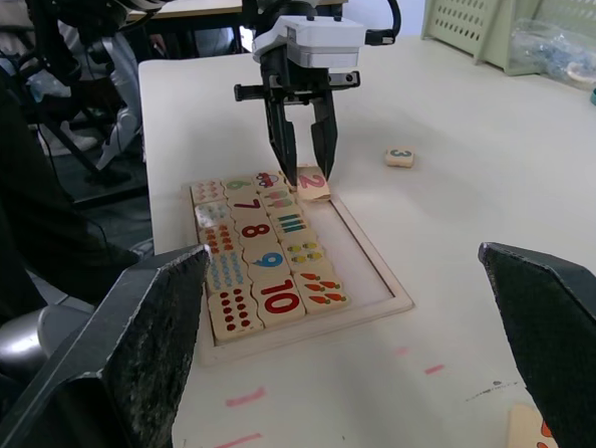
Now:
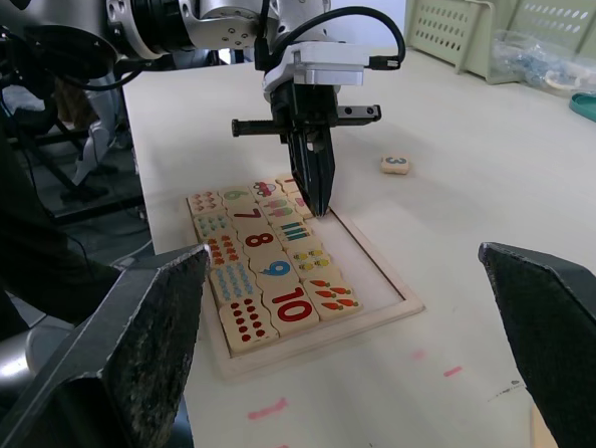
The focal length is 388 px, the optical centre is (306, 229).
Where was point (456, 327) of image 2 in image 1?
[443, 326]
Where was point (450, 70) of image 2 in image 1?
[468, 61]
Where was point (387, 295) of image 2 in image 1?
[377, 291]
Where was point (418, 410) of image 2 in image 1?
[395, 406]
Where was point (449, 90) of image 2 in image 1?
[464, 82]
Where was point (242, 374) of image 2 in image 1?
[225, 362]
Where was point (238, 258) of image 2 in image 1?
[232, 248]
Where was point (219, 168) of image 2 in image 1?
[224, 158]
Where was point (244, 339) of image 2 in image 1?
[229, 328]
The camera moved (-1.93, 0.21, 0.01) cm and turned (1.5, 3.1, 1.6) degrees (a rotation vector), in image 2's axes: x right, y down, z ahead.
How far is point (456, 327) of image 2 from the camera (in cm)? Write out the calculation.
Same point in image 1: (443, 326)
Lens distortion: small
With the camera's turn undone = (443, 326) rotated by (-1.5, -3.1, -1.6) degrees = (423, 332)
Disparity in x = 423 - 456 = -33 px
Pixels from centre = 423 - 306 = 117 px
Depth = (focal length * move right - pixels from centre * move ahead) / disparity = (388 * (-1.93) - 117 * 0.01) / (-33) = (-748.84 - 1.17) / (-33) = -750.01 / (-33) = 22.7 cm
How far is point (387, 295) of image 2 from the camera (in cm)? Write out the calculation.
Same point in image 1: (377, 291)
Lens distortion: small
With the camera's turn undone = (377, 291) rotated by (-1.5, -3.1, -1.6) degrees = (358, 299)
Disparity in x = 358 - 387 = -29 px
Pixels from centre = 358 - 306 = 52 px
Depth = (focal length * move right - pixels from centre * move ahead) / disparity = (388 * (-1.93) - 52 * 0.01) / (-29) = (-748.84 - 0.52) / (-29) = -749.36 / (-29) = 25.8 cm
